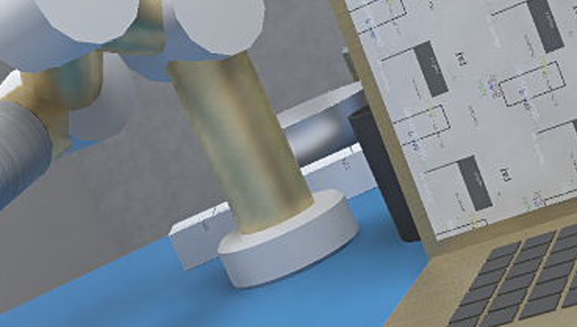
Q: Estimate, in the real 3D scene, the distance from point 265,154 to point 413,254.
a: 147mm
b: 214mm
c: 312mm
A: a
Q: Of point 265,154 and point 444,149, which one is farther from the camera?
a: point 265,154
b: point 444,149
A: a
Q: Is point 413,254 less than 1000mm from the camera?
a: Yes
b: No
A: a
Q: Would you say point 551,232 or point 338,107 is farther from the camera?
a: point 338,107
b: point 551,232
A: a
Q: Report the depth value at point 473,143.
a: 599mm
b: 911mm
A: a
